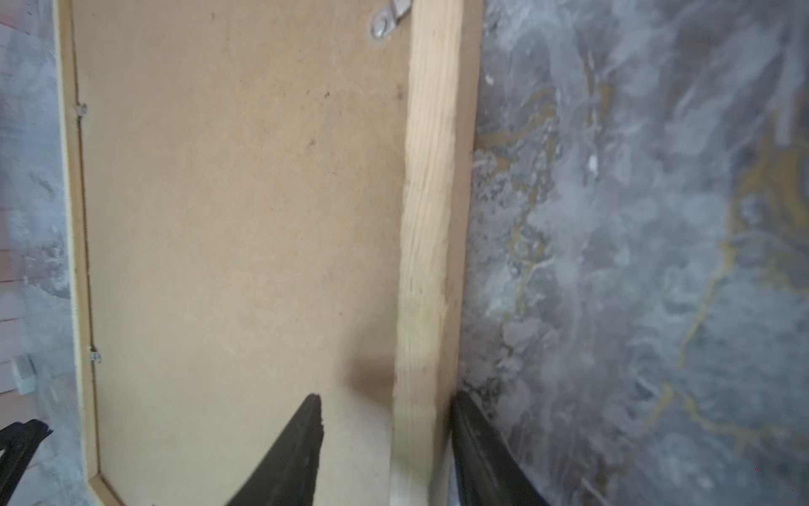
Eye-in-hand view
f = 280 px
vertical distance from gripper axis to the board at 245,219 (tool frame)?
Up by 4.1 cm

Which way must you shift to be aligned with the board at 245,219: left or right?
Left

